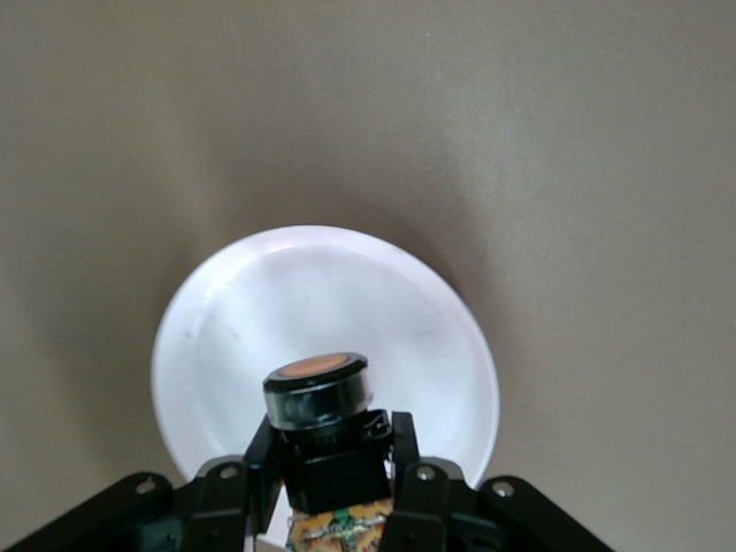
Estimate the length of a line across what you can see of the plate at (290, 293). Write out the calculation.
Real size ≈ 18.1 cm
Edges: (153, 350), (491, 357)
Size in the image = √((491 - 153)² + (357 - 350)²) = 338 px
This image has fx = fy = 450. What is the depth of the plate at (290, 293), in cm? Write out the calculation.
Depth = focal length · real size / size in the image = 450 · 18.1 / 338 = 24.1 cm
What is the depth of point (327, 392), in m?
0.136
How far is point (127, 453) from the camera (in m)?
0.279
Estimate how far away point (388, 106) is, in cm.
22.1
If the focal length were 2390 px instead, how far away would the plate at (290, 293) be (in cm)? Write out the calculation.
Depth = focal length · real size / size in the image = 2390 · 18.1 / 338 = 128.0 cm
